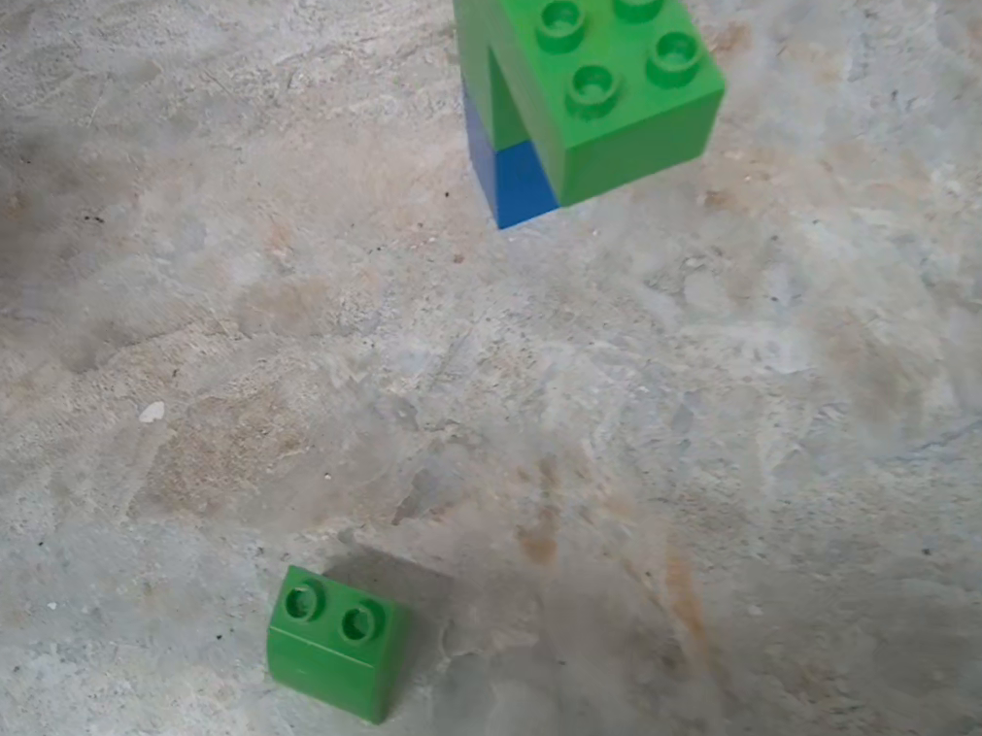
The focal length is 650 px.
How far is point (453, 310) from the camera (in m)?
0.23
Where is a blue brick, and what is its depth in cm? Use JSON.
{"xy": [514, 184], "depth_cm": 21.2}
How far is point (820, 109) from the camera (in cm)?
22.7
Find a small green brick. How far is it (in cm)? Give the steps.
Location: (339, 632)
Opposite edges: (316, 697), (356, 589)
Apparent size = √((356 - 316)² + (697 - 589)²) = 115 px
True size ≈ 3.2 cm
Distance from the camera = focal length · true size / apparent size = 650 · 3.2 / 115 = 18.1 cm
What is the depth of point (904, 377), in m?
0.20
